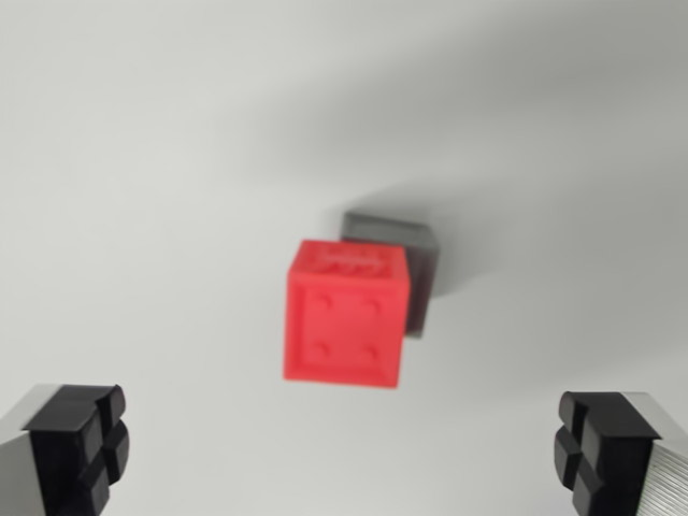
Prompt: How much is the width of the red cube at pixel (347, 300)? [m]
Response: 0.052 meters

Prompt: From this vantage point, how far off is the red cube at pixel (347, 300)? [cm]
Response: 23.9 centimeters

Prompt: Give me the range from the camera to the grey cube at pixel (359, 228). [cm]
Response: 30.9 centimeters

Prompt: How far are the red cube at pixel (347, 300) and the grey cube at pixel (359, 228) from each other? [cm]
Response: 7.9 centimeters

